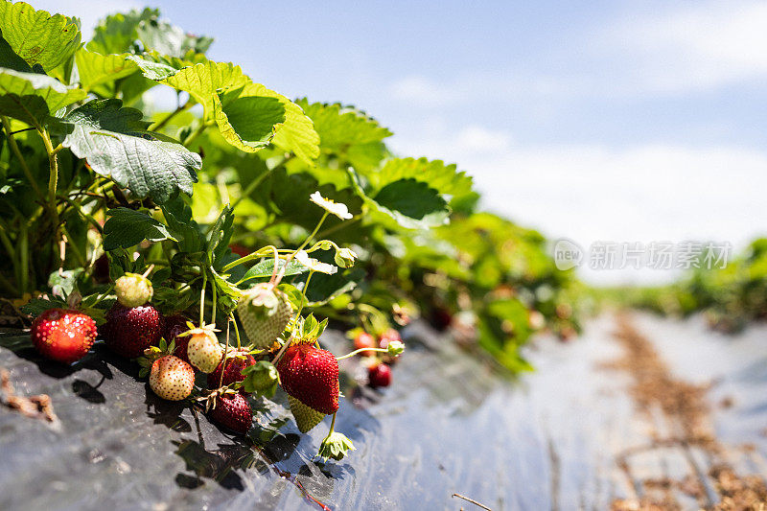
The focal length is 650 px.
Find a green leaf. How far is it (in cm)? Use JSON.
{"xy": [247, 110], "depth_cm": 34.8}
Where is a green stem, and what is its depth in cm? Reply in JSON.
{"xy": [53, 174], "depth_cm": 32.0}
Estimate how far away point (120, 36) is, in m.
0.434
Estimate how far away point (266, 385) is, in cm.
29.1
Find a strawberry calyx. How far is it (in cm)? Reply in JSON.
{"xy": [335, 445], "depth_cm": 33.8}
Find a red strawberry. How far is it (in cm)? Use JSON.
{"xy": [311, 377], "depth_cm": 32.2}
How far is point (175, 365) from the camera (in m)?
0.301
